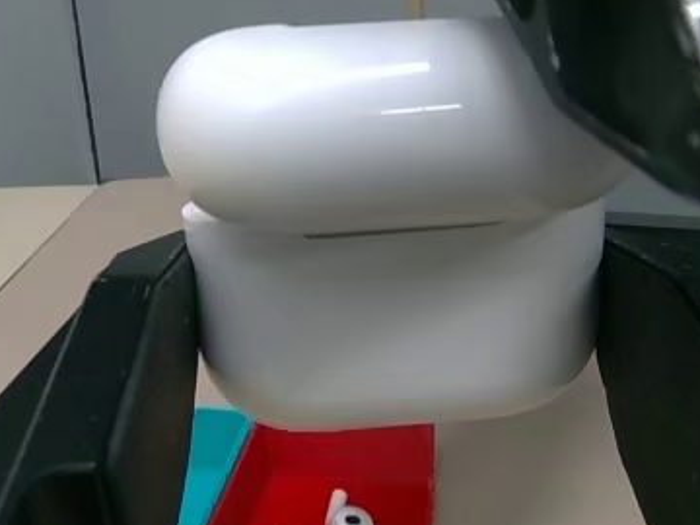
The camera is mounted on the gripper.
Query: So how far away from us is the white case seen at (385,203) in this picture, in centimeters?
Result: 7.5 cm from the camera.
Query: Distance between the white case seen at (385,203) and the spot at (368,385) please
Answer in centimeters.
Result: Around 2.6 cm.
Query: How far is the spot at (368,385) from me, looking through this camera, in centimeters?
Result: 9.1 cm.
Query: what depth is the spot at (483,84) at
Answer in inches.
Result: 2.8 in, roughly.
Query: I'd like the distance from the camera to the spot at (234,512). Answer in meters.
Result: I'd say 0.293 m.
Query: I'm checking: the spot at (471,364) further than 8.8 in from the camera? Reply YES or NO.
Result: NO
